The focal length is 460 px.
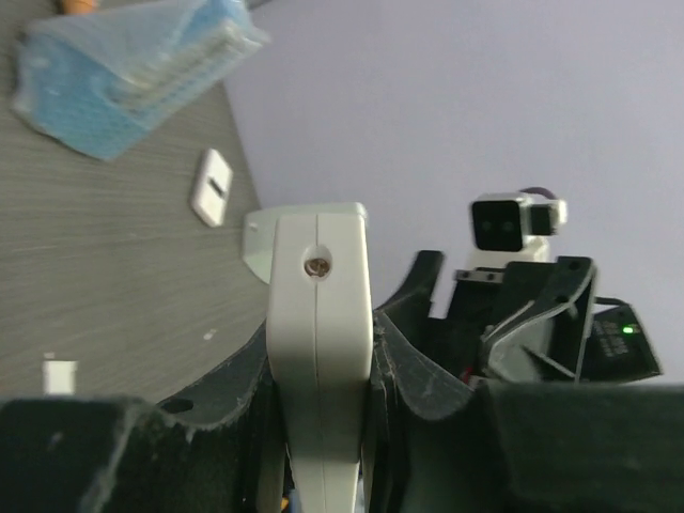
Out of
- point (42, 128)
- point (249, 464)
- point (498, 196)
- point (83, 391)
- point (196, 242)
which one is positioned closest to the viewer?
point (249, 464)

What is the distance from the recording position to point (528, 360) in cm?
25.1

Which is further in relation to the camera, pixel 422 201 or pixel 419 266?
pixel 422 201

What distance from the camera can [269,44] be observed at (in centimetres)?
88.3

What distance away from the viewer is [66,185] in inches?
17.52

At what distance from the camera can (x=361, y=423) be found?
0.337 feet

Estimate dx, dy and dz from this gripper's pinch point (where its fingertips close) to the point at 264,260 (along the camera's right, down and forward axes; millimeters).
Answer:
(-123, -13, 604)

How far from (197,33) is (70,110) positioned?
136 mm

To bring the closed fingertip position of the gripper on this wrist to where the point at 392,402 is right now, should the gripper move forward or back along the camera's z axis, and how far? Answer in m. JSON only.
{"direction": "back", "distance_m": 0.073}

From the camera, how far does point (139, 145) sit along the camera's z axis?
0.572 m

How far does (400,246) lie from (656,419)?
2.708 feet

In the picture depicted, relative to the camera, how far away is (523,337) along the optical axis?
0.797 feet

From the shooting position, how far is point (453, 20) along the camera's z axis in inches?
31.56

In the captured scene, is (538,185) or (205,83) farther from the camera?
(538,185)

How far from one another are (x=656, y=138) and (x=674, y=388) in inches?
34.75

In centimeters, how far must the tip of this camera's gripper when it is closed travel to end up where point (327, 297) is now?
6.0

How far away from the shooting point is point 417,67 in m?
0.823

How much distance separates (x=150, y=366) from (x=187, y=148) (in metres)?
0.342

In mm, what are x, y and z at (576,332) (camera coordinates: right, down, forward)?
(140, 45, 273)

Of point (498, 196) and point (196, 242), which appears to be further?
point (196, 242)

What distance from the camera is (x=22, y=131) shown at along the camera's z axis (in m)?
0.413

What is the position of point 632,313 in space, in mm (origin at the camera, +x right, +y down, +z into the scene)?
(215, 42, 340)

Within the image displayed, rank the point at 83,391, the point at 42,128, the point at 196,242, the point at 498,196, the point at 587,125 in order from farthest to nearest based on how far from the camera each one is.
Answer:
the point at 587,125, the point at 196,242, the point at 42,128, the point at 83,391, the point at 498,196

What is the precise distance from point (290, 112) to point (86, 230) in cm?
52.1

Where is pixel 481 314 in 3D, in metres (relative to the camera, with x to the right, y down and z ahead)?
(0.100, 0.042, 0.331)

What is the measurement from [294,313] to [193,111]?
726mm

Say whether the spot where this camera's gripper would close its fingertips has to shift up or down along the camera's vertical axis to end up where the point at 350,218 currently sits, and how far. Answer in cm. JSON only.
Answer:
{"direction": "up", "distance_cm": 2.7}
